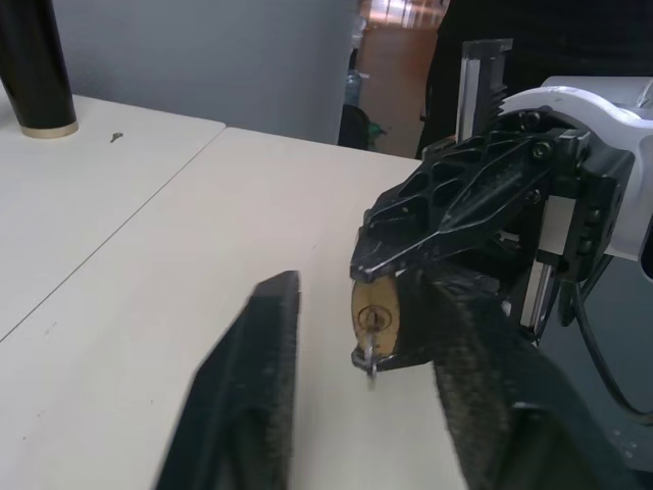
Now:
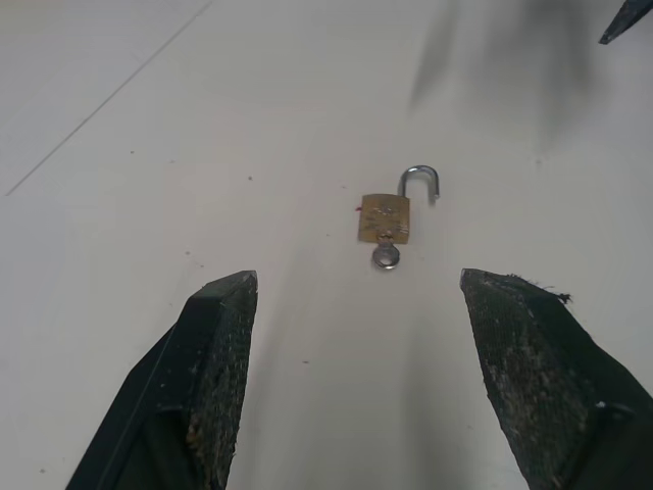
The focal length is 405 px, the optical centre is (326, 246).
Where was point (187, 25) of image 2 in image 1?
[77, 246]
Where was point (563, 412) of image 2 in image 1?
on the gripper
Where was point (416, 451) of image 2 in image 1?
out of view
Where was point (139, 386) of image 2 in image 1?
on the gripper
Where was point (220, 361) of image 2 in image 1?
on the gripper
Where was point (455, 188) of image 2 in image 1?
out of view
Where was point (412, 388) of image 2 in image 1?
out of view
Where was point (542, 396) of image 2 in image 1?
on the gripper
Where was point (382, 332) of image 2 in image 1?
out of view
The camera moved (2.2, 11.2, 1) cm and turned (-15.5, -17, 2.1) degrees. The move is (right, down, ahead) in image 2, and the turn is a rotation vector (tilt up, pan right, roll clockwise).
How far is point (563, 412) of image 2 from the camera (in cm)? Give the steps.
In image 1: it moves with the camera, so can't triangulate
Depth ≈ 6.2 cm
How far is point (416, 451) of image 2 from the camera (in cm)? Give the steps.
In image 1: out of view, so can't triangulate
Depth ≈ 13.5 cm
